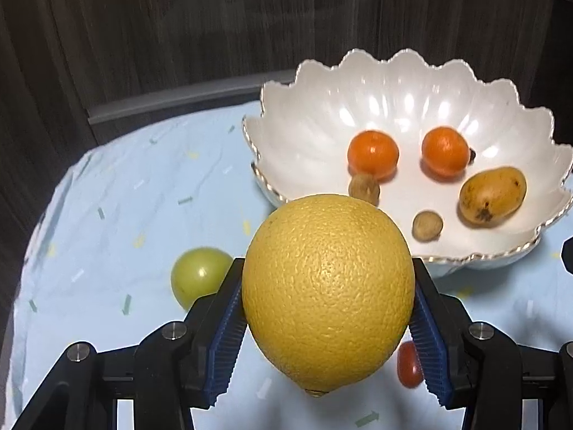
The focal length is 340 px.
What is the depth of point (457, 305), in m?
0.089
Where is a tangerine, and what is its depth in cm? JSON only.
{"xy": [372, 152], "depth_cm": 29.0}
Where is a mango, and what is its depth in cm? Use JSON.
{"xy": [490, 195], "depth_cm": 24.3}
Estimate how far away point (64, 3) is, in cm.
40.3
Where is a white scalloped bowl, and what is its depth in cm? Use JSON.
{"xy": [307, 125], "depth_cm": 34.3}
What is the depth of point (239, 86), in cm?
60.1
